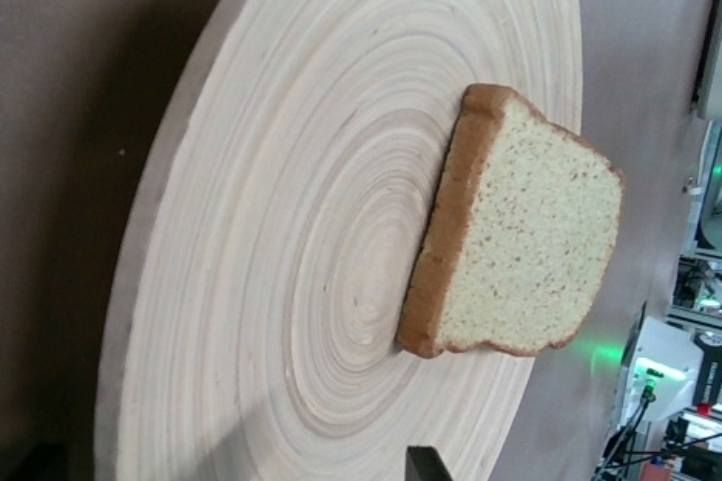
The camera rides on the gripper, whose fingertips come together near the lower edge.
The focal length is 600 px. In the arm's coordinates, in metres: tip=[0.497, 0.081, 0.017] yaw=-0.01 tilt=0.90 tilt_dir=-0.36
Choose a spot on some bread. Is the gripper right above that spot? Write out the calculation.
Bread: at (512, 259)
Where the gripper would land: (229, 455)
Error right in the picture ≈ 0.165 m
Error up in the picture ≈ 0.009 m
Picture right, in the arm's axes = (cos(yaw), sin(yaw)) = (cos(-0.01), sin(-0.01)) = (1.000, -0.010)
Picture up, in the arm's axes = (-sin(yaw), cos(yaw)) = (0.010, 1.000)
Move = error right × picture right + error up × picture up = 0.165 × (1.000, -0.010) + 0.009 × (0.010, 1.000) = (0.165, 0.007) m
Target = tip + move = (0.497, 0.081) + (0.165, 0.007) = (0.662, 0.088) m
Length of the move = √(0.165² + 0.007²) = 0.165 m
Lined up (within 0.02 m)? 0.165 ≥ 0.02, so no
